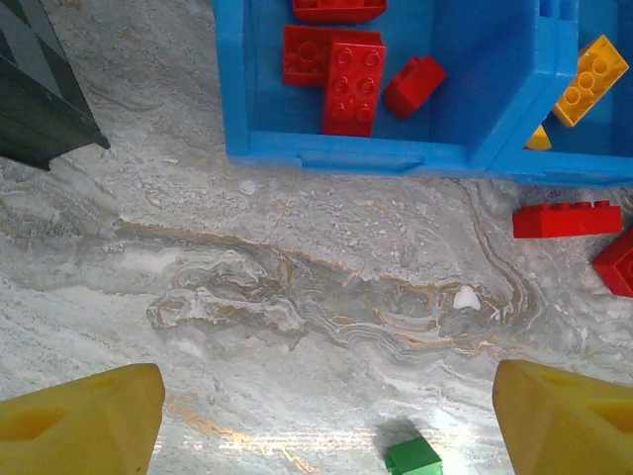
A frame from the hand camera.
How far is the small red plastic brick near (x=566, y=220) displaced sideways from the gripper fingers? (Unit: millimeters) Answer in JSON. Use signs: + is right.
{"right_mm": 167}
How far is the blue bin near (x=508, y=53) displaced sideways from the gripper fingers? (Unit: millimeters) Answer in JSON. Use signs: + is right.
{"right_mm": 92}
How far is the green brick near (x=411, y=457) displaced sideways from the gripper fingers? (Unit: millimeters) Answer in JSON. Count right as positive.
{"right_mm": 60}
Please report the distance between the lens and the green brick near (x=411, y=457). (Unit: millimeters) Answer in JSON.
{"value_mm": 264}
